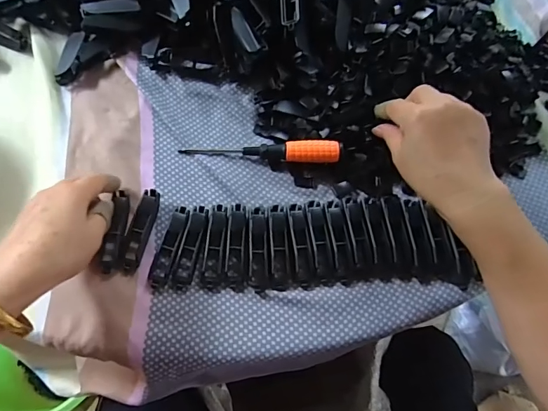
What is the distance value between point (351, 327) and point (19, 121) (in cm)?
38.1

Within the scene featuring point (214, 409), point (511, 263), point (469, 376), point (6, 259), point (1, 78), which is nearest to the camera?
point (6, 259)

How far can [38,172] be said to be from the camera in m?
0.379

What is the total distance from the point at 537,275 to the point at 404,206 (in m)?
0.120

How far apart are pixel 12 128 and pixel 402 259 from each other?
402 mm

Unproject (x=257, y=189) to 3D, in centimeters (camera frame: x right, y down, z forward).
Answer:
(-1.8, -1.6, 40.5)

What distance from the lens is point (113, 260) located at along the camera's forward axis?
352 millimetres

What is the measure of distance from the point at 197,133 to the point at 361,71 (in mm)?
176

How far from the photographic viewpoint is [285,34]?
0.430 metres

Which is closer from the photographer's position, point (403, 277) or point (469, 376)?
point (403, 277)

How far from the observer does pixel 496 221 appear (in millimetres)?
328

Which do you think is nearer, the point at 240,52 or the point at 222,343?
the point at 222,343

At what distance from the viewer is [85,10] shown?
0.429 meters

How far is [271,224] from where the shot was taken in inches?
14.79

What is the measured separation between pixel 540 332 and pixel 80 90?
0.467 metres

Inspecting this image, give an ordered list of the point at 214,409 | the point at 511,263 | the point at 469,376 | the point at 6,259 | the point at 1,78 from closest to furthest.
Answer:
the point at 6,259, the point at 511,263, the point at 1,78, the point at 214,409, the point at 469,376

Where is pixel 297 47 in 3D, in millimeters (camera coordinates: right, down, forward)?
(22, -163, 429)

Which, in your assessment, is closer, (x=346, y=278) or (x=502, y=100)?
(x=346, y=278)

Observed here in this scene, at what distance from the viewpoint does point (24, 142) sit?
391mm

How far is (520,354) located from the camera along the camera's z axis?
34.8cm

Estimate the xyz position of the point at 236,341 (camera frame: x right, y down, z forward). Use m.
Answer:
(-0.033, 0.114, 0.347)

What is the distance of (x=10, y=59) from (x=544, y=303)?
55.0 cm

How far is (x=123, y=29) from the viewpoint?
1.430 feet
